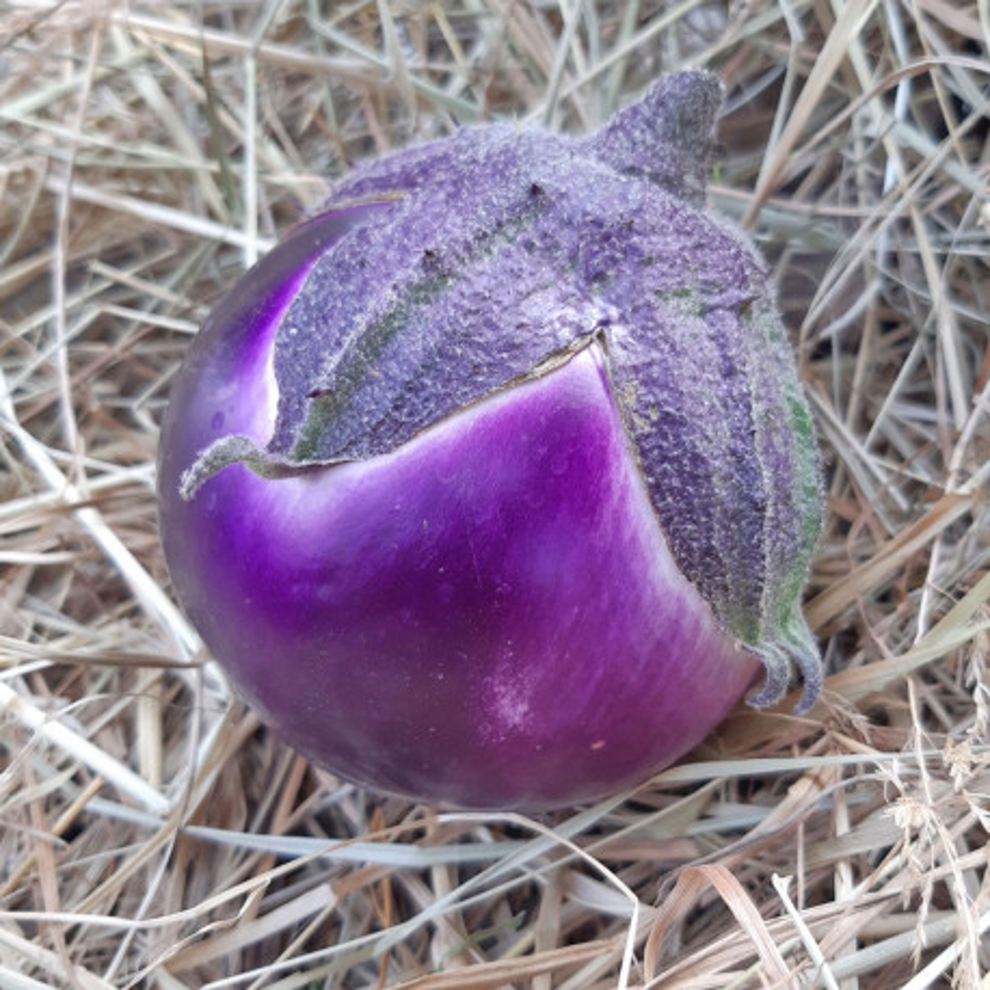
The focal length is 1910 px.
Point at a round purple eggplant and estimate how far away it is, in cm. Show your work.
Location: (504, 470)
Opposite edges: (375, 787), (660, 81)
Span in the image = √((660 − 375)² + (787 − 81)²) = 761 px
True span ≈ 11.3 cm
Distance from the camera = focal length × true span ÷ span in the image = 1910 × 11.3 ÷ 761 = 28.4 cm
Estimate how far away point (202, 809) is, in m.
0.363
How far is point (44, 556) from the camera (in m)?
0.379
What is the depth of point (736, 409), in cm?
28.8
